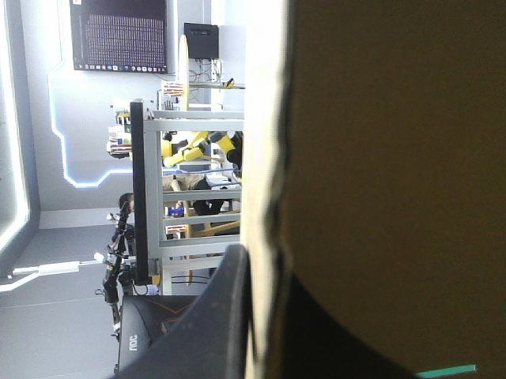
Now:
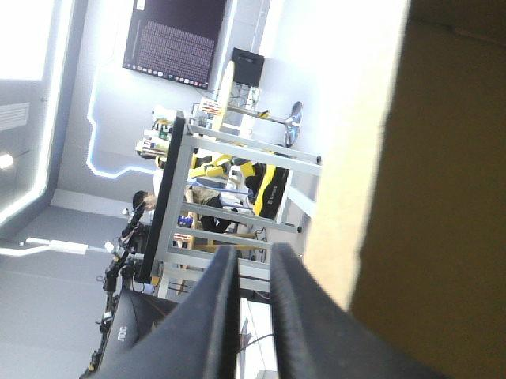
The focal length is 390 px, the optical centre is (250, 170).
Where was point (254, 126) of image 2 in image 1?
[225, 99]
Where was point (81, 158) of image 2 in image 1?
[57, 174]
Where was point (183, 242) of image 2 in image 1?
[181, 232]
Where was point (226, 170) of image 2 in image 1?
[204, 149]
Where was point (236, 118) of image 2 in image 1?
[205, 96]
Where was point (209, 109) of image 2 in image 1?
[172, 90]
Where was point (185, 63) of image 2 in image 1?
[138, 51]
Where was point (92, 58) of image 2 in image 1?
[40, 68]
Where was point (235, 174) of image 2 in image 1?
[217, 153]
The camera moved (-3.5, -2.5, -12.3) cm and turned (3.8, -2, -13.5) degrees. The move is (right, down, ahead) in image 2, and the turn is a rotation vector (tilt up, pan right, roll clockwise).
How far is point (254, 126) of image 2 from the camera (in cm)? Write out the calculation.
Match in image 1: (225, 99)
Lens distortion: small
Corrected for the turn = (225, 99) rotated by (-3.8, 2, 13.5) degrees = (253, 123)
Disparity in y = 123 - 126 = -3 px, too small to triangulate
Depth by eye ≈ 573.0 cm
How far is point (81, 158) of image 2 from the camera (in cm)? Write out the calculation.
Match in image 1: (57, 174)
Lens distortion: small
Corrected for the turn = (57, 174) rotated by (-3.8, 2, 13.5) degrees = (75, 157)
Disparity in x = 75 - 81 = -6 px, too small to triangulate
Depth by eye ≈ 704.8 cm
